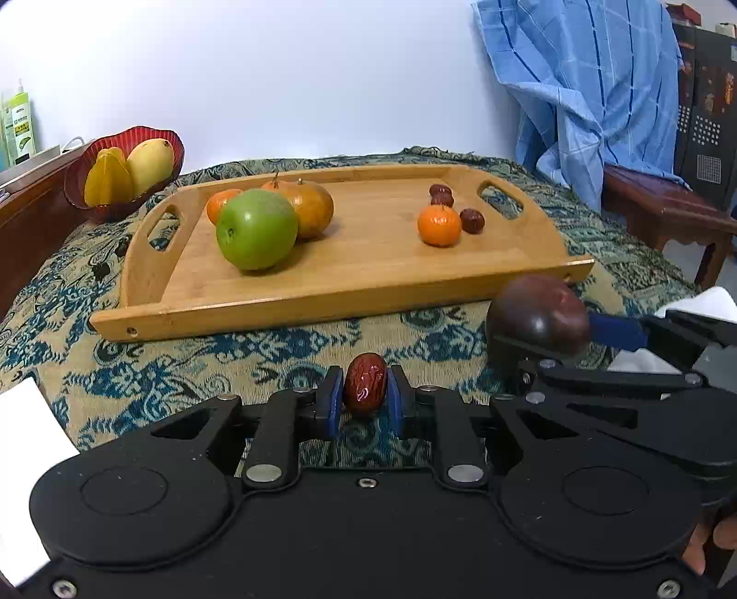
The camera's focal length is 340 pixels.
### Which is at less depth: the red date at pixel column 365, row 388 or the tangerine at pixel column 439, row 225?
the red date

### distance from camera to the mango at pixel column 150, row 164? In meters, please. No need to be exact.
0.40 meters

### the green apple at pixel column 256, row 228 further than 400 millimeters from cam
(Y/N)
N

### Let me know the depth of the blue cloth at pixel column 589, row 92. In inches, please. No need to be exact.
23 inches

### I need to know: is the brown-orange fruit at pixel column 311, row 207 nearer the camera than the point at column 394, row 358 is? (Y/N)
N

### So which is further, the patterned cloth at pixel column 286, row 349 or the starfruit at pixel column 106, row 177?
the starfruit

